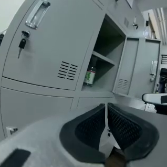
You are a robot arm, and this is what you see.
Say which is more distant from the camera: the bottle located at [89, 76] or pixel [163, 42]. pixel [163, 42]
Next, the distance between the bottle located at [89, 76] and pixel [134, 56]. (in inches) 13 in
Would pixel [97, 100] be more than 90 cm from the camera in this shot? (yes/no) no
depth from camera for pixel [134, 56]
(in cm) 42 cm
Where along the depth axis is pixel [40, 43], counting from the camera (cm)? 23 cm
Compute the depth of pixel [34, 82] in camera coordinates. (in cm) 26 cm
